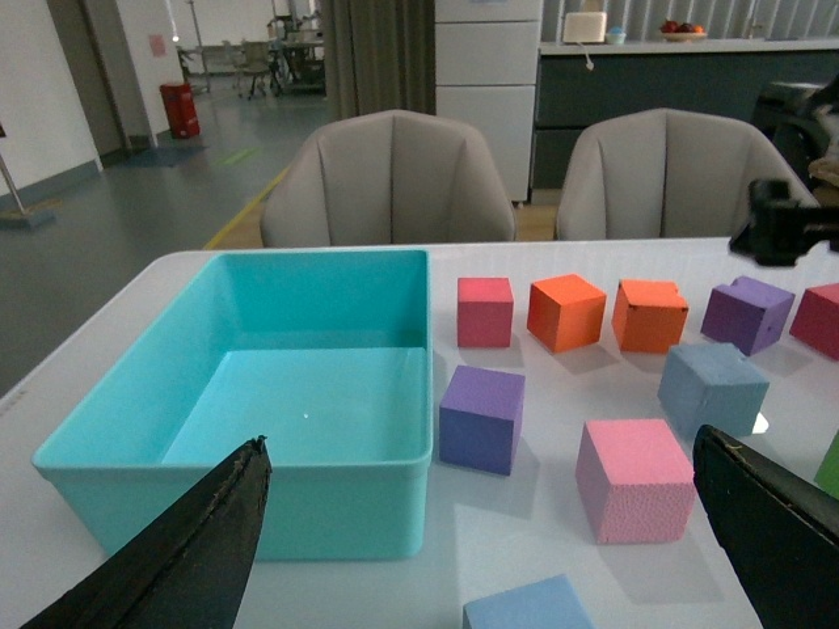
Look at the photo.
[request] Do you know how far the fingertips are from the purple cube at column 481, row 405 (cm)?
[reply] 29.8 centimetres
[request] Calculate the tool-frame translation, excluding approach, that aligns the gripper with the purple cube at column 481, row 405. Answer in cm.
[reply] right: 3.8 centimetres, down: 18.2 centimetres
